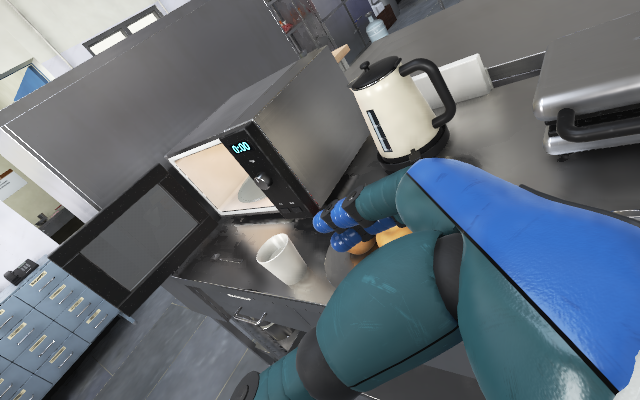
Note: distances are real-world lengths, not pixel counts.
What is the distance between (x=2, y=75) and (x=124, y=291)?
3.017 m

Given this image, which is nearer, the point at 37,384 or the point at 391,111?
the point at 391,111

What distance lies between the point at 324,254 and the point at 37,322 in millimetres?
2771

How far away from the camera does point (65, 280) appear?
2629mm

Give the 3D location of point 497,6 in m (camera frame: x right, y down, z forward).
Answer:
(0.644, -0.702, 1.275)

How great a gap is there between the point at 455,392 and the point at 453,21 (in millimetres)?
1357

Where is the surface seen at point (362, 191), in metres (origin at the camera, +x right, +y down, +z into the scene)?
(0.020, -0.004, 0.165)

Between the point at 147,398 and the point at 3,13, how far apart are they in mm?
3193

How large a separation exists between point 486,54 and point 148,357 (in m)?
2.720

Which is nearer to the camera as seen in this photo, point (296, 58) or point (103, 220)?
point (103, 220)

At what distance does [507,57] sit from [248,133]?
721 millimetres

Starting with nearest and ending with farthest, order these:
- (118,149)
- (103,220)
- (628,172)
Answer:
(628,172) < (103,220) < (118,149)

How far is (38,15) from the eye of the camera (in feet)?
9.871

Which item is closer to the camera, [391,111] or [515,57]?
[391,111]

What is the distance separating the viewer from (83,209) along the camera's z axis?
3.663ft

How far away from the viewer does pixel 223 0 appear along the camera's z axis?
141.1 centimetres

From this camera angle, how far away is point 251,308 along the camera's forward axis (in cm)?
97.2

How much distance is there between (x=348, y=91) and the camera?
0.994m

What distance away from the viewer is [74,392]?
8.864 ft

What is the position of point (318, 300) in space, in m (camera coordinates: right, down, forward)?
(-0.003, 0.188, 0.656)

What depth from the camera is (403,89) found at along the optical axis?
29.41 inches

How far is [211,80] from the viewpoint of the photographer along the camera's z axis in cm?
134.5

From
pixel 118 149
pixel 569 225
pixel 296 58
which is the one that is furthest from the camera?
pixel 296 58
